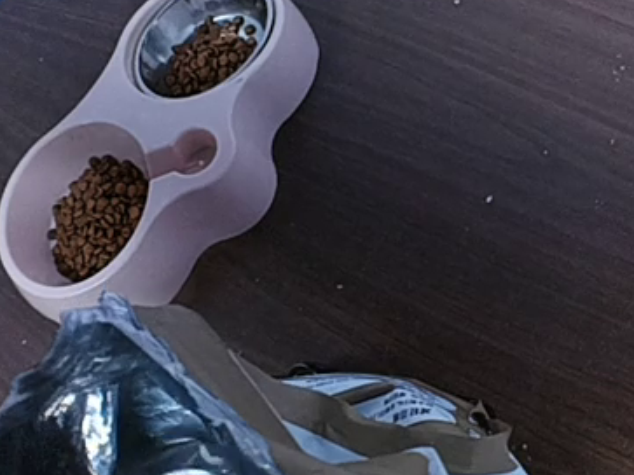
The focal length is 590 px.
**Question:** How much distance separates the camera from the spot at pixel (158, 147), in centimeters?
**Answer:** It's roughly 38.3 cm from the lens.

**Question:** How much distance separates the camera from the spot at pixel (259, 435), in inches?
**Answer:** Close to 3.6 in.

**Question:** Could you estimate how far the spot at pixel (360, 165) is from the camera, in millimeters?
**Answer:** It's roughly 405 mm from the lens.

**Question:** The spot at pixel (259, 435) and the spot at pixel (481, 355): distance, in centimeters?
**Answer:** My estimate is 27.4 cm.

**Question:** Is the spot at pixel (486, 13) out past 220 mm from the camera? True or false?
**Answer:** true

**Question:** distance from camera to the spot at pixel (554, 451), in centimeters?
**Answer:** Roughly 30.9 cm from the viewpoint.

